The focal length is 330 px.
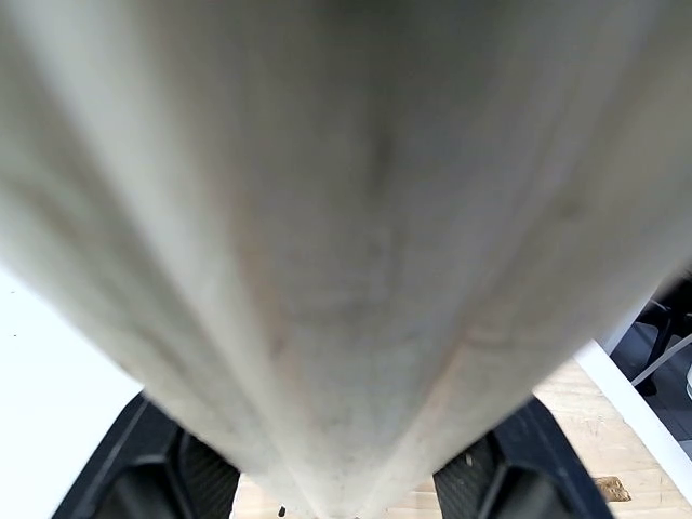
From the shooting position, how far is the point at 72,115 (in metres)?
0.04

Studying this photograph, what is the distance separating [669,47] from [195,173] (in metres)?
0.05

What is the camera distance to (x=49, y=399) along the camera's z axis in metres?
0.21

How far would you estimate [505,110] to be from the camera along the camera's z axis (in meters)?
0.03

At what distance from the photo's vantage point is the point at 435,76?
0.102 feet

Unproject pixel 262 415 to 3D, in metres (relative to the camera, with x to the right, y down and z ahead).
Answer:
(-0.014, 0.023, 0.057)

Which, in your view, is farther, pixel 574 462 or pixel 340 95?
pixel 574 462

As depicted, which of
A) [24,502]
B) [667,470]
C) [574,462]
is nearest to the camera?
[574,462]

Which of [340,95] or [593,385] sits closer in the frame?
[340,95]

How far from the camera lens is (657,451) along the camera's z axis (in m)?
0.21

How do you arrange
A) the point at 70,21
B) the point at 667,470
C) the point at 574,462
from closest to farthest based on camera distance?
the point at 70,21
the point at 574,462
the point at 667,470

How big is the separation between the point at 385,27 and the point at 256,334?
39mm

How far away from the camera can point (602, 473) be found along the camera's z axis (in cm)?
15.6

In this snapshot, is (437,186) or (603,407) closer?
(437,186)

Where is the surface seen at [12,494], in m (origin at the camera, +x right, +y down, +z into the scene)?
(-0.170, 0.108, 0.161)

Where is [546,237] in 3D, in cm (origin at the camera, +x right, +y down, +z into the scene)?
(2.4, -0.6, 3.9)

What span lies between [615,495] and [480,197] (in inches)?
7.52

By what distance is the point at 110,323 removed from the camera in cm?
4.8

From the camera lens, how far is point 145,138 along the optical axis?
3.5 cm

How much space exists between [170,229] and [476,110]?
3.6 centimetres

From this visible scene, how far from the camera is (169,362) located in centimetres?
5.0

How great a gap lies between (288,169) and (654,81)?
37 mm

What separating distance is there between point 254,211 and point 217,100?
0.45 inches
